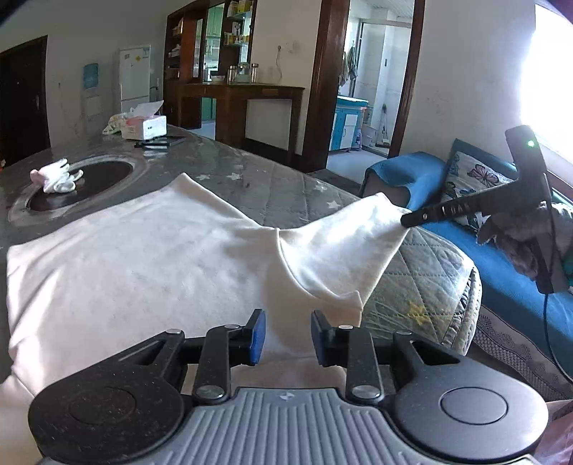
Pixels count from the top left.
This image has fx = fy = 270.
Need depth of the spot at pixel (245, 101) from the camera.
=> 2.49 meters.
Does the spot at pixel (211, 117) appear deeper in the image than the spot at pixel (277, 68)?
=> Yes.
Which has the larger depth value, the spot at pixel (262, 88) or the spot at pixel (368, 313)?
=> The spot at pixel (262, 88).
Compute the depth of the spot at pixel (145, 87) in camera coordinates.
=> 2.95 meters.
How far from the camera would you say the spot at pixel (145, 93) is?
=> 3.01 meters.
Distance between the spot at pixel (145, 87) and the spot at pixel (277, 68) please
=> 2.33 meters.
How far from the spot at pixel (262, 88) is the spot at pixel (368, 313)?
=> 1.97 meters.
